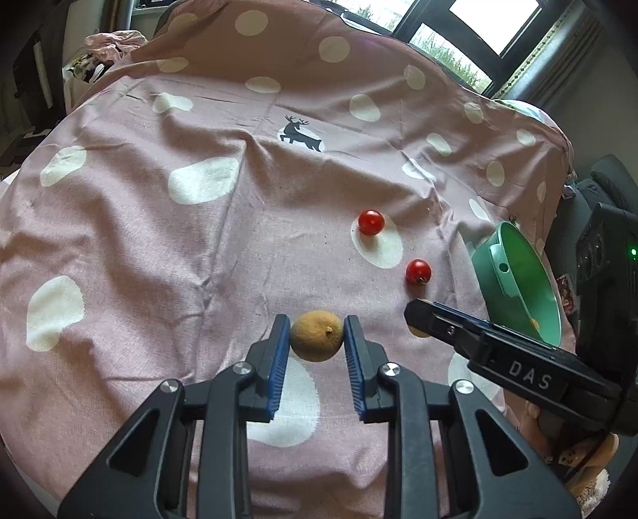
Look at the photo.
Is the pink spotted cloth at (x=160, y=247) or is the small stem nub at (x=329, y=330) the farther one from the camera? Return JSON.

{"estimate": "pink spotted cloth"}

Estimate the distance from the camera to the point at (x=466, y=230). In inches, please. Return JSON.

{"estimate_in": 12.3}

Am I right that the point at (x=409, y=312) is closer to the camera than the point at (x=363, y=56), or not? Return JSON.

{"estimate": true}

From where this photo was taken, how far away is the point at (x=390, y=331) in inches? Return JSON.

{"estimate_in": 8.2}

Can you tell how far the point at (x=157, y=135) is from the camera in inches? Return JSON.

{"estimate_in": 8.4}

Distance between the pink spotted cloth at (x=160, y=247) and the small stem nub at (x=329, y=330) please
In inches, please. Return JSON.

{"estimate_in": 5.2}

